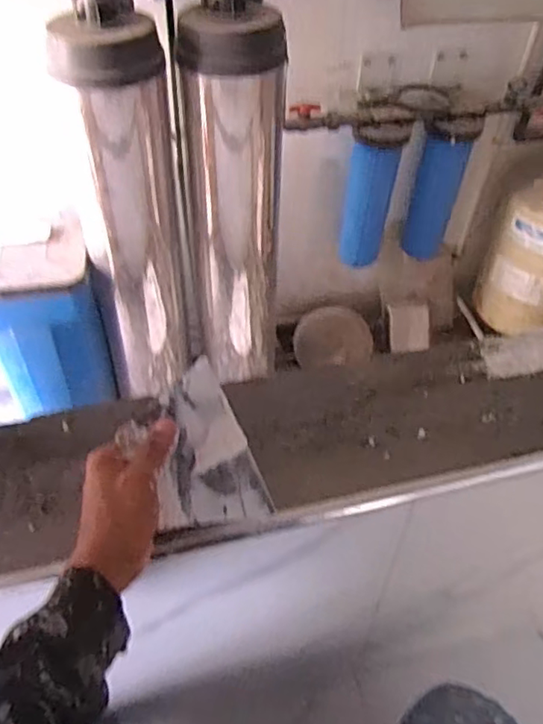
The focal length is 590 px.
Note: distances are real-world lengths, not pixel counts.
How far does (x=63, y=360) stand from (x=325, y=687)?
1.360 metres

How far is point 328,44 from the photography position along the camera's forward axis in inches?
72.68

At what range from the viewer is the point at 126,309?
1.924 meters

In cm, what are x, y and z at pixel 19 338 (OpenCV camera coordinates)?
(-78.1, -8.1, 181.2)

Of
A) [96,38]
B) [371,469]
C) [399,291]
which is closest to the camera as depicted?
[371,469]

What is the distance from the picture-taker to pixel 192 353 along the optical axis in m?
2.178

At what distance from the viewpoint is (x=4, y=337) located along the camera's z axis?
1796 millimetres

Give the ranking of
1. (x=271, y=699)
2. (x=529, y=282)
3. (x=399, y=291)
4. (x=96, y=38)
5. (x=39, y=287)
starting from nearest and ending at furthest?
(x=271, y=699), (x=96, y=38), (x=39, y=287), (x=529, y=282), (x=399, y=291)

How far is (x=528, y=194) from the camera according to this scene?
2.108 metres

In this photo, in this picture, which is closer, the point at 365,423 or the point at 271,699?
the point at 365,423

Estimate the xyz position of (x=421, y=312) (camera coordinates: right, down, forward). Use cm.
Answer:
(67.3, -23.7, 266.3)

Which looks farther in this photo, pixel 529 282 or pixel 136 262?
pixel 529 282

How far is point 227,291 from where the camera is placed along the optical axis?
196.1cm

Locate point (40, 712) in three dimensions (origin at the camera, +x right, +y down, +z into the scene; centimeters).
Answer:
(-13.8, 20.5, 37.6)

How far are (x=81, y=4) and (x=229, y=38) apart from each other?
34.8cm

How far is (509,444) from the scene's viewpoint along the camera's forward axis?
578 millimetres

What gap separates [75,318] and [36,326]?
0.404 feet

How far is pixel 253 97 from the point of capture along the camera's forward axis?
4.803 feet

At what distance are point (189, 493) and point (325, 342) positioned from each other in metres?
2.180

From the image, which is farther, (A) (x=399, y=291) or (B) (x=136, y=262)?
(A) (x=399, y=291)

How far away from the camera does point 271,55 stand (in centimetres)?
138.8

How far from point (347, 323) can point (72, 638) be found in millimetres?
2309

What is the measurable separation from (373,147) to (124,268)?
0.964 m
